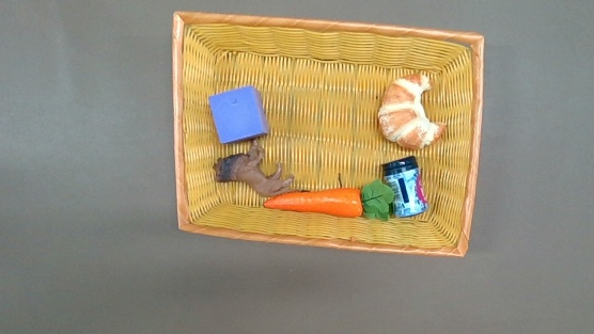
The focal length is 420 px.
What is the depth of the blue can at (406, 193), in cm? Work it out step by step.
Real size: about 7.9 cm
Edges: (397, 160), (413, 215)
Size in the image = sqrt((413 - 397)^2 + (215 - 160)^2) = 57 px
Distance = focal length * real size / size in the image = 420 * 7.9 / 57 = 58.2 cm
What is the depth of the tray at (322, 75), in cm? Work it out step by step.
Real size: about 40.0 cm
Edges: (174, 124), (479, 144)
Size in the image = sqrt((479 - 174)^2 + (144 - 124)^2) = 306 px
Distance = focal length * real size / size in the image = 420 * 40.0 / 306 = 54.9 cm
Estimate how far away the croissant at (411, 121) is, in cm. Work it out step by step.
Real size: about 9.6 cm
Edges: (396, 80), (421, 147)
Size in the image = sqrt((421 - 396)^2 + (147 - 80)^2) = 72 px
Distance = focal length * real size / size in the image = 420 * 9.6 / 72 = 56.0 cm
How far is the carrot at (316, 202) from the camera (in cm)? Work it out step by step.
Real size: about 14.1 cm
Edges: (264, 202), (361, 202)
Size in the image = 361 - 264 = 97 px
Distance = focal length * real size / size in the image = 420 * 14.1 / 97 = 61.1 cm
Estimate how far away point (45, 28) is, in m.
0.597
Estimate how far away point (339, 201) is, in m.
0.585
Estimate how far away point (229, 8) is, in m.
0.583
